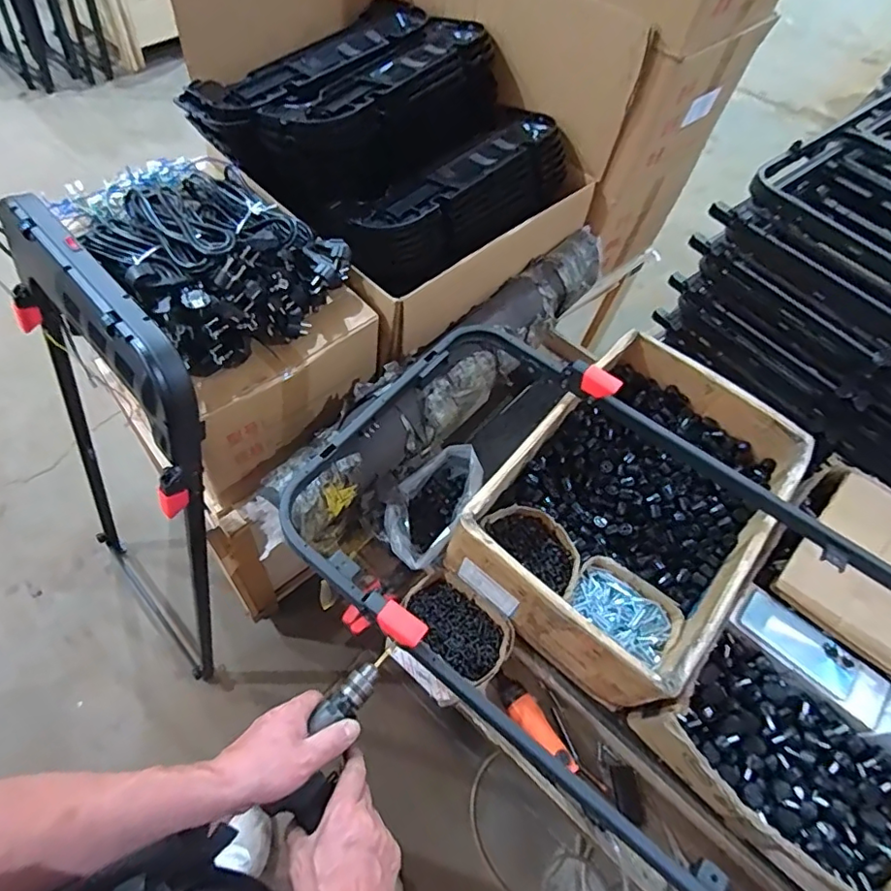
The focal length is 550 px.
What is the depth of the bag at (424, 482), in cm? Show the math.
Edges: (468, 444), (399, 560)
Real size ≈ 22.4 cm
Size in pixels = √((468 - 399)² + (560 - 444)²) = 135 px
Distance from the camera = focal length · real size / size in pixels = 550 · 22.4 / 135 = 91.3 cm
